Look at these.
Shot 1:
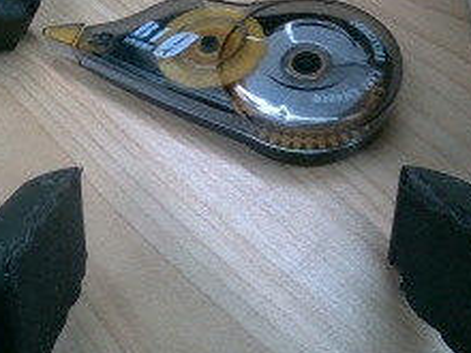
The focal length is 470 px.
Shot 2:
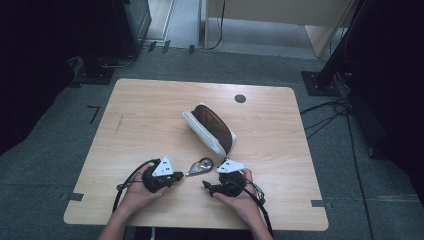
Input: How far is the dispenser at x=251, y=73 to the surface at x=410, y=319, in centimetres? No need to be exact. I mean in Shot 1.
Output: approx 7cm
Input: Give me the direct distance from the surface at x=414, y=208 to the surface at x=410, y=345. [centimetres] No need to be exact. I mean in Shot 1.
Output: I'd say 3cm.
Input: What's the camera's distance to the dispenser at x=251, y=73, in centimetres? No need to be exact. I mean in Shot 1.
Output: 12cm.
